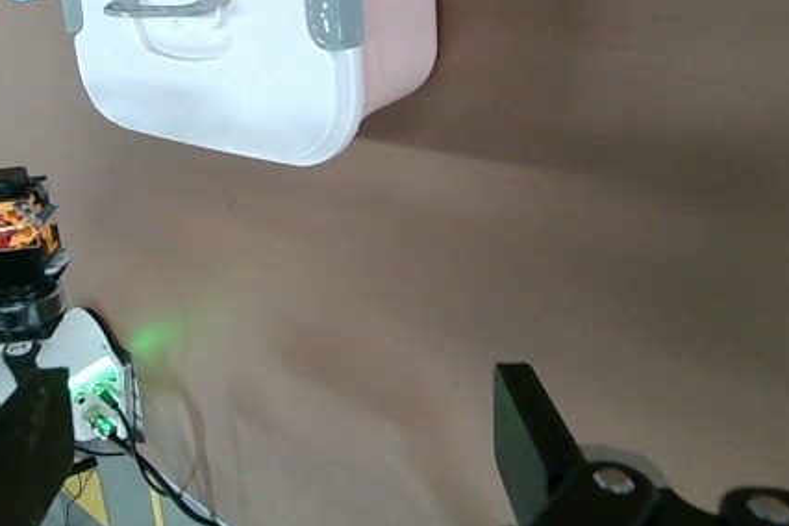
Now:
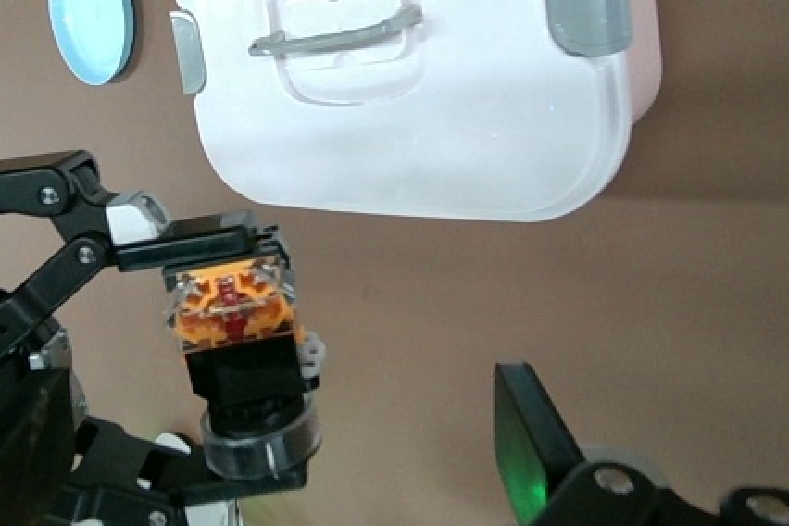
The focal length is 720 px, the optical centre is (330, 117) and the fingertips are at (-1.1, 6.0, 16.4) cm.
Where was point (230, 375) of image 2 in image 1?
[0, 269]
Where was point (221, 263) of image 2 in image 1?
out of view
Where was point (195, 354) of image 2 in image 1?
out of view
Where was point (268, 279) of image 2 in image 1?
[24, 213]
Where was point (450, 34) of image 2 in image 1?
[247, 16]
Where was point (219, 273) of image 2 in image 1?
out of view
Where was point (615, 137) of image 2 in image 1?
[349, 110]
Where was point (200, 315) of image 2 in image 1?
out of view
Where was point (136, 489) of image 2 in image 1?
out of view
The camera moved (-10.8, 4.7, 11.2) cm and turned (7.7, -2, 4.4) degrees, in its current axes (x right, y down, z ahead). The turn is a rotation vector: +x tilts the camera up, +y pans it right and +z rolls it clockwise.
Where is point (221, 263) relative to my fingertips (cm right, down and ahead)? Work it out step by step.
Same point in image 1: out of view, so can't triangulate
Depth by eye ≈ 21.2 cm
Right of the camera = (x − centre x) × depth / focal length = (221 − 330) × 21.2 / 720 = -3.2 cm
Down from the camera = (y − centre y) × depth / focal length = (263 − 117) × 21.2 / 720 = 4.3 cm
From the fingertips = (right, down, depth) − fingertips = (-3.2, 4.3, 21.2) − (-1.1, 6.0, 16.4) = (-2.1, -1.7, 4.8) cm
Between the fingers? no
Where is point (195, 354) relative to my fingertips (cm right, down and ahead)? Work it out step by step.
Same point in image 1: out of view, so can't triangulate
Depth by eye ≈ 21.5 cm
Right of the camera = (x − centre x) × depth / focal length = (195 − 330) × 21.5 / 720 = -4.0 cm
Down from the camera = (y − centre y) × depth / focal length = (354 − 117) × 21.5 / 720 = 7.1 cm
From the fingertips = (right, down, depth) − fingertips = (-4.0, 7.1, 21.5) − (-1.1, 6.0, 16.4) = (-2.9, 1.1, 5.1) cm
Between the fingers? no
